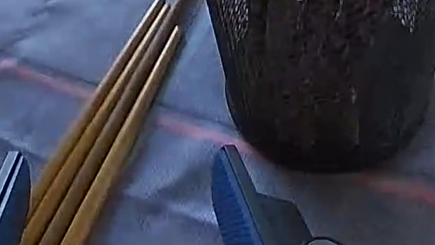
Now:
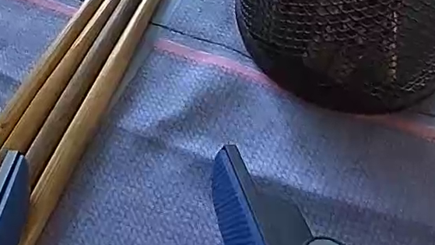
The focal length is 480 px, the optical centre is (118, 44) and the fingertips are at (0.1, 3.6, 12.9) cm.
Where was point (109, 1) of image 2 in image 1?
[119, 83]
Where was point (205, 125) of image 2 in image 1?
[197, 191]
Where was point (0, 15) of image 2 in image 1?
[29, 101]
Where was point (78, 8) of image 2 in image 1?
[93, 92]
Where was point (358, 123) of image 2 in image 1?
[332, 184]
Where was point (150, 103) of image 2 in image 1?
[153, 173]
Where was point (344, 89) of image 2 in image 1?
[316, 153]
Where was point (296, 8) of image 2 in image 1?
[261, 95]
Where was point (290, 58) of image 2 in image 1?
[268, 129]
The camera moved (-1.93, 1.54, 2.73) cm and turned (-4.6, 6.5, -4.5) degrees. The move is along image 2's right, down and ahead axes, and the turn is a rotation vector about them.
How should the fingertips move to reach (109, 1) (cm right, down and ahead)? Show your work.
In image 1: (119, 83)
Lens distortion: small
Without the rotation = (119, 83) rotated by (4.6, -6.5, 4.5) degrees = (63, 42)
Parallax in x = 63 - 109 = -46 px
Pixels from centre = 63 - 118 = -55 px
Depth = (focal length * move right - pixels from centre * move ahead) / parallax = (480 * (-1.93) - (-55) * 2.73) / (-46) = (-926.4 - (-150.15)) / (-46) = -776.25 / (-46) = 16.9 cm
Right of the camera = (x - centre x) * depth / focal length = (109 - 118) * 16.9 / 480 = -0.3 cm
Down from the camera = (y - centre y) * depth / focal length = (1 - 44) * 16.9 / 480 = -1.5 cm
Offset = (right, down, depth) - fingertips = (-0.3, -1.5, 16.9) - (0.1, 3.6, 12.9) = (-0.4, -5.1, 4.0) cm
Between the fingers? no
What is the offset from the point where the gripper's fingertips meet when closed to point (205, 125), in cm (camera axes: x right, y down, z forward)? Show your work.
In image 1: (197, 191)
Lens distortion: small
Without the rotation = (197, 191) rotated by (4.6, -6.5, 4.5) degrees = (131, 152)
Parallax in x = 131 - 205 = -74 px
Pixels from centre = 131 - 118 = 13 px
Depth = (focal length * move right - pixels from centre * move ahead) / parallax = (480 * (-1.93) - 13 * 2.73) / (-74) = (-926.4 - 35.49) / (-74) = -961.89 / (-74) = 13.0 cm
Right of the camera = (x - centre x) * depth / focal length = (205 - 118) * 13.0 / 480 = 2.4 cm
Down from the camera = (y - centre y) * depth / focal length = (125 - 44) * 13.0 / 480 = 2.2 cm
Offset = (right, down, depth) - fingertips = (2.4, 2.2, 13.0) - (0.1, 3.6, 12.9) = (2.3, -1.4, 0.1) cm
Between the fingers? maybe
